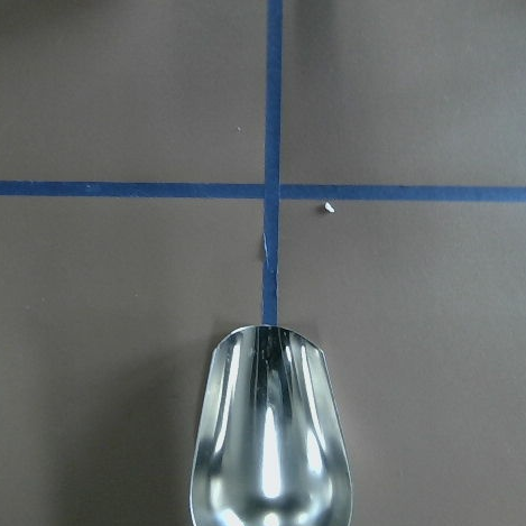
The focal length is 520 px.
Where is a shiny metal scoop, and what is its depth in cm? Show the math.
Location: (270, 470)
Edges: (199, 431), (340, 431)
Size in pixels = 340 - 199 = 141 px
Real size ≈ 9.0 cm
Depth = focal length * real size / size in pixels = 520 * 9.0 / 141 = 33.2 cm
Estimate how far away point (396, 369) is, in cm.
34.5
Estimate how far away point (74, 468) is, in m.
0.349
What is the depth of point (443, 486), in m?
0.345
